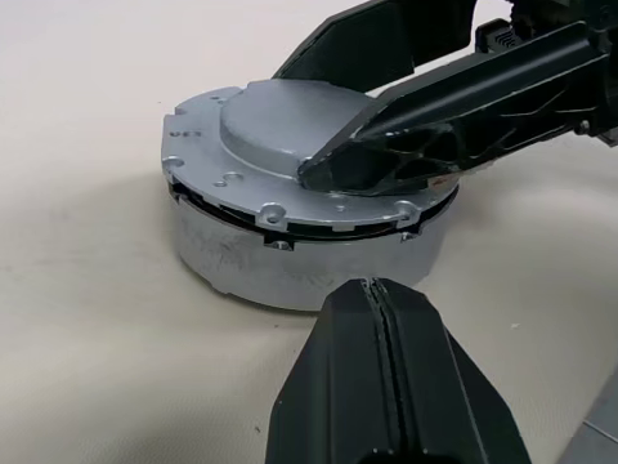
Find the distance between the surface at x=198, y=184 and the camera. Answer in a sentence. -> That's 130mm.
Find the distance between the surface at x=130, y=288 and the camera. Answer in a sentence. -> That's 150mm.
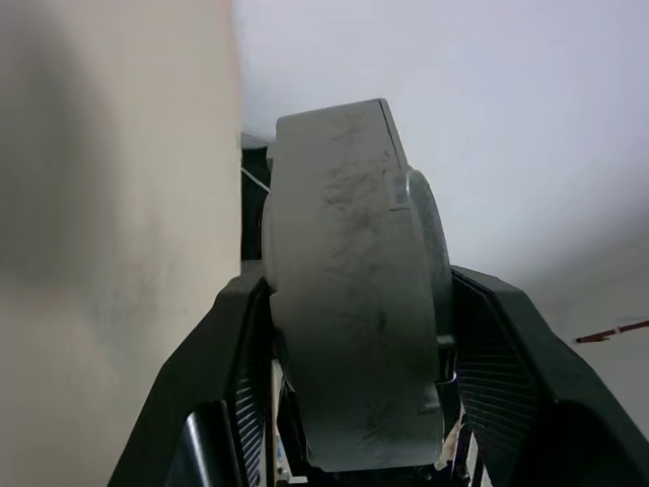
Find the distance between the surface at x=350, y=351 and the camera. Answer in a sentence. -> That's 77mm.
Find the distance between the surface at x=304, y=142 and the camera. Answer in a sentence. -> That's 100mm.
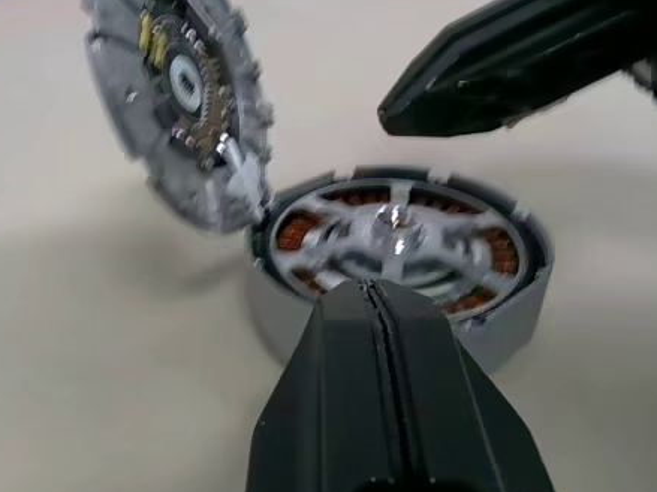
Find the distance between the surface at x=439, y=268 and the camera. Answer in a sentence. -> That's 179mm.
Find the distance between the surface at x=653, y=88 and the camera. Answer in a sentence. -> That's 164mm.
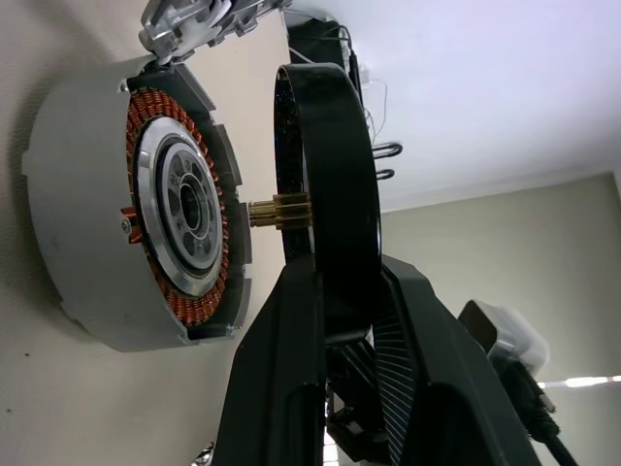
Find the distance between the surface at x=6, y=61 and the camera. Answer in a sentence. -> That's 95mm.
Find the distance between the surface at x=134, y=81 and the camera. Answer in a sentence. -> That's 109mm.
